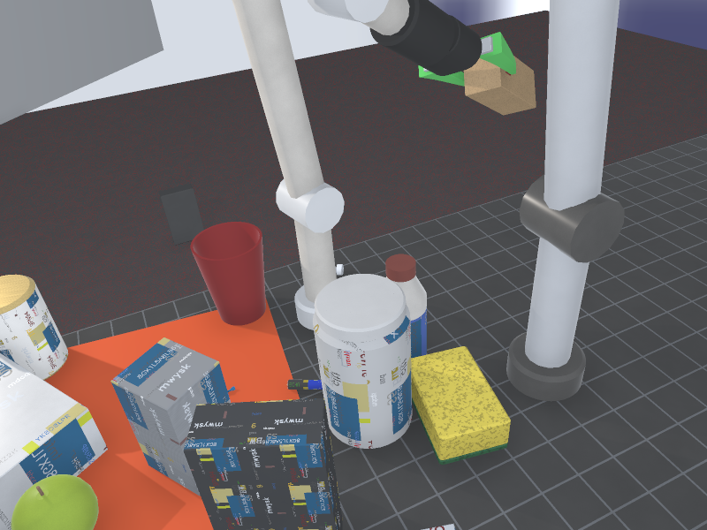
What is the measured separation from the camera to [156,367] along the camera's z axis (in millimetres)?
497

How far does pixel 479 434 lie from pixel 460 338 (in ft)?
0.539

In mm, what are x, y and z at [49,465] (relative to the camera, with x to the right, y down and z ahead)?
(-276, 181, 521)

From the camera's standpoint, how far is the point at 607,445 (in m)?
0.539

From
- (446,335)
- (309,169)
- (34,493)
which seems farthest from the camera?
(446,335)

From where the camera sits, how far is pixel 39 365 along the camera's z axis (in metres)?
0.647

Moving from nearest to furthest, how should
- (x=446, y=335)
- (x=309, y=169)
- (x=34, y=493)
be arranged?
(x=34, y=493)
(x=309, y=169)
(x=446, y=335)

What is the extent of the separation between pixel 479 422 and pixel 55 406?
1.302ft

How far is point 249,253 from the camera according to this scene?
0.657m

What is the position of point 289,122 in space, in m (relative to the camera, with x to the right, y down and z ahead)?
(-0.061, -0.136, 0.548)

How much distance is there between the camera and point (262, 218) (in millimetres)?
2825

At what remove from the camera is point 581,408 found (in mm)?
576

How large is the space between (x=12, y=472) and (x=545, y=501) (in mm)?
458

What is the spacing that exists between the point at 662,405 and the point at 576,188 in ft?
0.868

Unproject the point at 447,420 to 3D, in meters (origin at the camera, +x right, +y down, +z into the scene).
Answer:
(0.086, 0.143, 0.527)

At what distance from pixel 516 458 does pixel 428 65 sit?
40.7cm

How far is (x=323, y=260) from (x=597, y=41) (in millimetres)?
362

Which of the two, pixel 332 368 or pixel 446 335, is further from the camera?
pixel 446 335

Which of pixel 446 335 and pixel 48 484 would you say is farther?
pixel 446 335

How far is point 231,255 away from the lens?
73.1 cm

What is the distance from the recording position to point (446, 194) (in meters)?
2.887

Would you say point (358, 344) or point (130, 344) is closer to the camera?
point (358, 344)

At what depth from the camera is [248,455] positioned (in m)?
0.381
